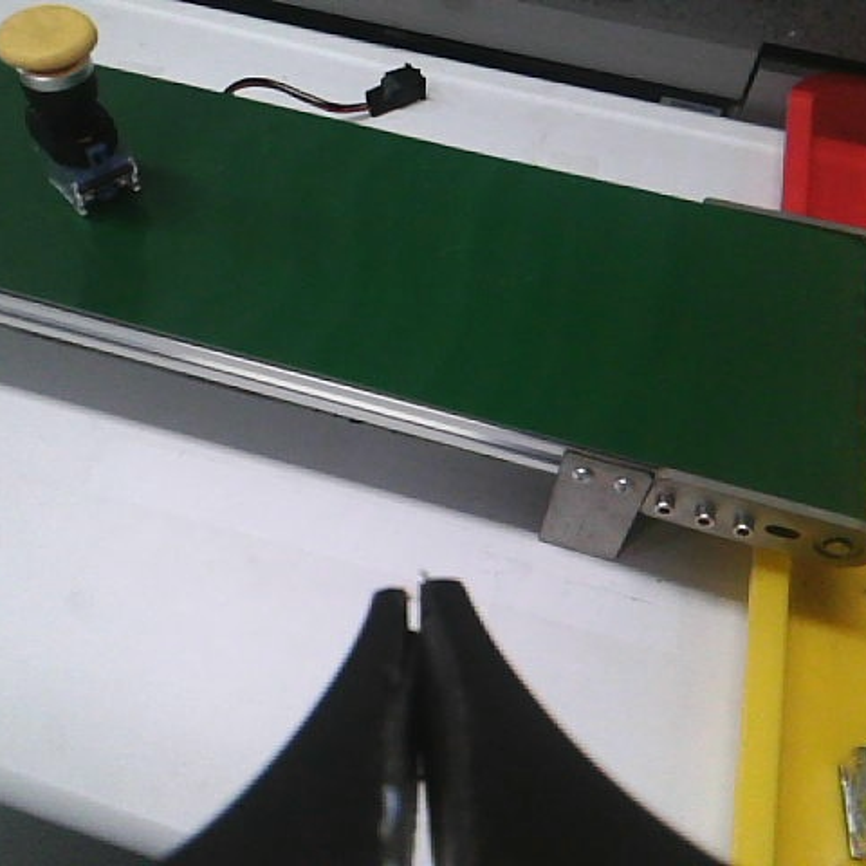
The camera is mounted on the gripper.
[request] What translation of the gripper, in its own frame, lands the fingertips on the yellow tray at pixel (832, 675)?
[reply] Roughly 16.1 centimetres to the right, 15.0 centimetres down and 19.7 centimetres forward.
